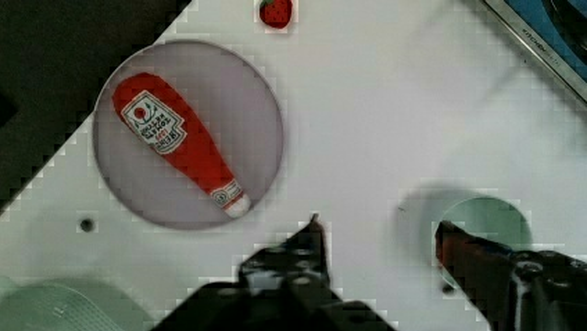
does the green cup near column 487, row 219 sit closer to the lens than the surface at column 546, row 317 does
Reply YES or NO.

NO

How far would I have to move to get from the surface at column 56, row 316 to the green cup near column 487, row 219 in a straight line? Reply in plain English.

Looks like 591 mm.

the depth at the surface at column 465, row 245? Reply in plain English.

About 152 mm.

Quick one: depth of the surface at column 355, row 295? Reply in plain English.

599 mm or so.

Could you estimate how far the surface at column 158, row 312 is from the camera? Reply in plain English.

That's 590 mm.

